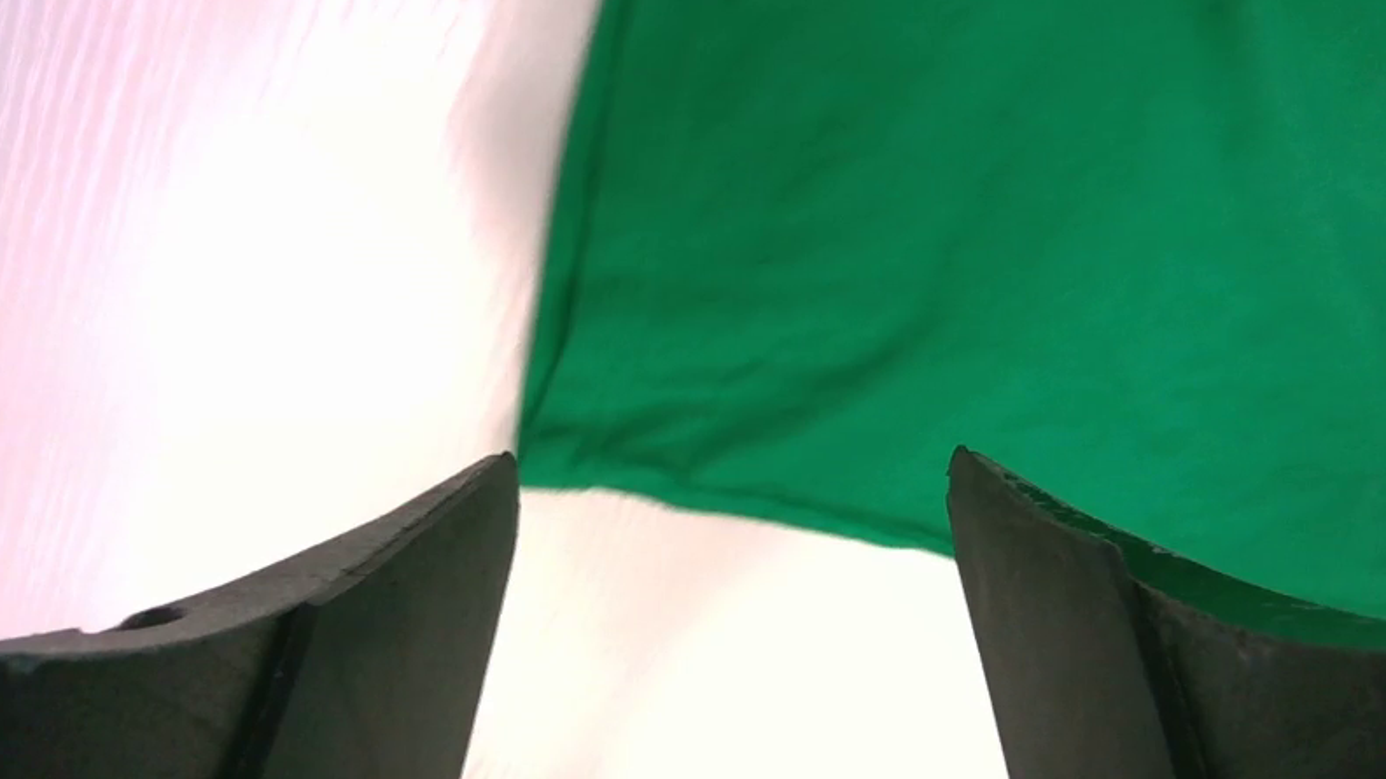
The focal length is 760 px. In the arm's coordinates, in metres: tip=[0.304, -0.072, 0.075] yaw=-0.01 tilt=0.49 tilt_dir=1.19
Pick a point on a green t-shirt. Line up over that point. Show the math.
Green t-shirt: at (1028, 209)
Spot straight below the gripper: (688, 347)
Error right in the picture ≈ 0.096 m
Error up in the picture ≈ 0.035 m
Picture right, in the arm's axes = (cos(yaw), sin(yaw)) = (cos(-0.01), sin(-0.01)) = (1.000, -0.010)
Picture up, in the arm's axes = (-sin(yaw), cos(yaw)) = (0.010, 1.000)
Move = error right × picture right + error up × picture up = 0.096 × (1.000, -0.010) + 0.035 × (0.010, 1.000) = (0.096, 0.034) m
Goal = tip + move = (0.304, -0.072) + (0.096, 0.034) = (0.400, -0.038) m
Distance to move = √(0.096² + 0.034²) = 0.102 m
Lined up to begin with (within 0.02 m)? 0.102 ≥ 0.02, so no
